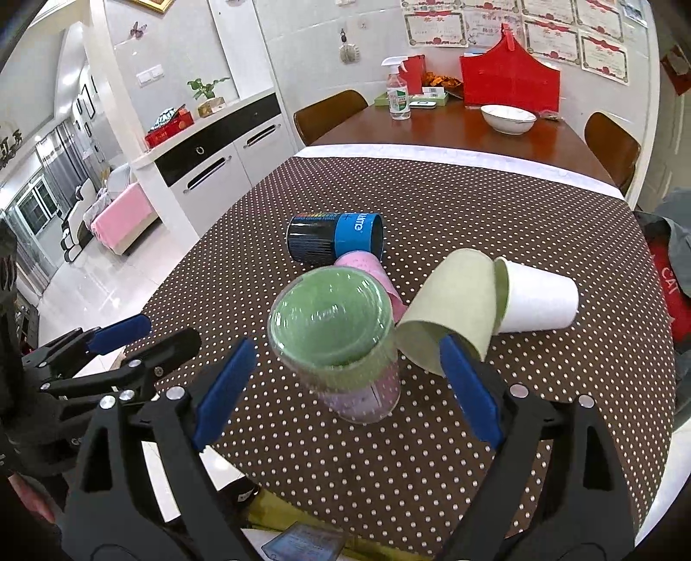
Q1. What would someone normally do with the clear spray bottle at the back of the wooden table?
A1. It is normally used to spray liquid, such as a cleaner, onto surfaces.

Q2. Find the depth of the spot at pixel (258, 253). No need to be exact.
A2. around 403 mm

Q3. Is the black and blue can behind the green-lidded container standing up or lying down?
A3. Lying on its side

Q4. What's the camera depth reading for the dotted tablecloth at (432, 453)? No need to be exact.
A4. around 173 mm

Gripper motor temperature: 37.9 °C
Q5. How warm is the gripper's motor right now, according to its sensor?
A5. The gripper motor is at 37.9 °C.

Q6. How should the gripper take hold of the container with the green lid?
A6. Gently, around its sides, keeping it upright

